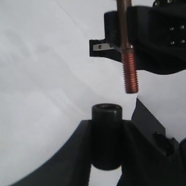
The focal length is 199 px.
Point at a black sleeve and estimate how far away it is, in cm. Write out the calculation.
Position in the image: (106, 134)
Endpoints: (106, 103), (106, 170)
Size in the image = 170 - 103 = 67 px
True size ≈ 3.5 cm
Depth = focal length × true size / size in the image = 199 × 3.5 / 67 = 10.4 cm
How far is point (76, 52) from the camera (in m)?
0.570
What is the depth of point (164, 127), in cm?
71.4
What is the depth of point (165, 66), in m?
0.185
